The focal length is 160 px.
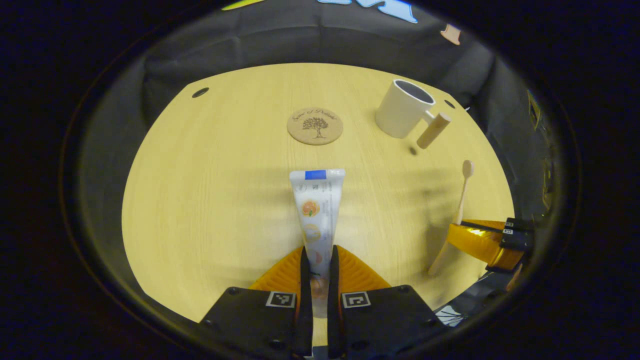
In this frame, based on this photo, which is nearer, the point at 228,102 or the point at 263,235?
the point at 263,235

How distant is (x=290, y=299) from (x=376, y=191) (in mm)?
186

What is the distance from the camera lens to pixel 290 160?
216mm

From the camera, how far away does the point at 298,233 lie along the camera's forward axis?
177 mm

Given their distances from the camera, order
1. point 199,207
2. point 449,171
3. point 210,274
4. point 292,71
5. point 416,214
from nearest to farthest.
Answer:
point 210,274
point 199,207
point 416,214
point 449,171
point 292,71

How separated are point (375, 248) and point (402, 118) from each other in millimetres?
226

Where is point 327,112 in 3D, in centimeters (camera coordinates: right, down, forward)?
(1.2, -14.9, 26.3)

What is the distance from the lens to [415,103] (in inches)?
6.97

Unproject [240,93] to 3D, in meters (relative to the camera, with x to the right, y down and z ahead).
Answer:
(-0.186, -0.240, 0.279)

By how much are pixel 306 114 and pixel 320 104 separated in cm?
4.6

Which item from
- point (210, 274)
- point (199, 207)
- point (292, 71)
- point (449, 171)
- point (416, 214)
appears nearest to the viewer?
point (210, 274)

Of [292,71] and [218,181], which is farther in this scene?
[292,71]

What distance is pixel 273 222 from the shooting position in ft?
0.59

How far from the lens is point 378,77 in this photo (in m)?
0.38

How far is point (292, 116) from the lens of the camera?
0.25 meters

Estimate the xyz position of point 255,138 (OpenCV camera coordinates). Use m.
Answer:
(-0.101, -0.083, 0.226)

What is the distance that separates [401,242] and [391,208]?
5.6 cm

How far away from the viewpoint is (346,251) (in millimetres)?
134

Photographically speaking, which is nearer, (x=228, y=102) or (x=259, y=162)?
(x=259, y=162)

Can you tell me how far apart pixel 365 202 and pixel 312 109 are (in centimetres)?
20.7

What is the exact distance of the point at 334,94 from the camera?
0.30 meters

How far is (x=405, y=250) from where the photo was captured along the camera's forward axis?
7.05 inches

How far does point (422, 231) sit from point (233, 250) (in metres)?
0.26
